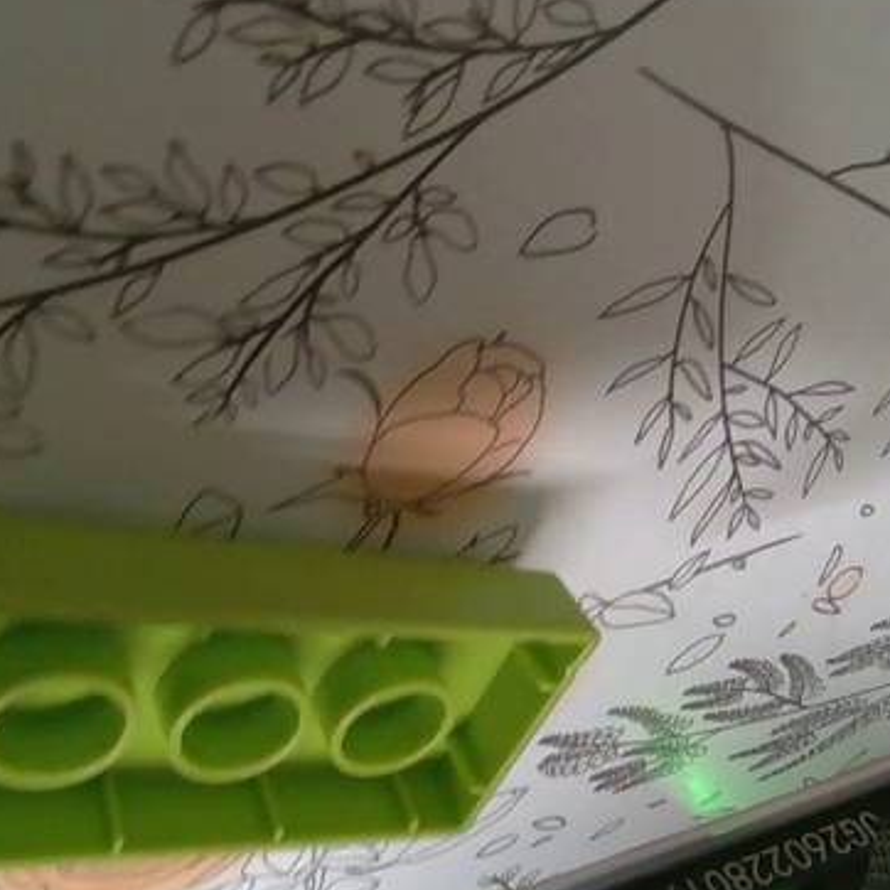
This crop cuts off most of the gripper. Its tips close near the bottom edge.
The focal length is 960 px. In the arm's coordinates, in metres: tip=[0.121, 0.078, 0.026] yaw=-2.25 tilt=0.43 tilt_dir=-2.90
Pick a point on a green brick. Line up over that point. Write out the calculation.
Green brick: pixel (195, 704)
Where the gripper would land: (368, 811)
Gap right in the picture ≈ -0.015 m
Gap up in the picture ≈ 0.023 m
Picture right, in the arm's axes = (cos(yaw), sin(yaw)) = (cos(-2.25), sin(-2.25)) = (-0.628, -0.778)
Picture up, in the arm's axes = (-sin(yaw), cos(yaw)) = (0.778, -0.628)
Move = gap right × picture right + gap up × picture up = -0.015 × (-0.628, -0.778) + 0.023 × (0.778, -0.628) = (0.027, -0.003) m
Target = tip + move = (0.121, 0.078) + (0.027, -0.003) = (0.148, 0.075) m
Distance to move = √(0.027² + (-0.003)²) = 0.027 m
Already lined up (within 0.02 m)? 0.027 ≥ 0.02, so no
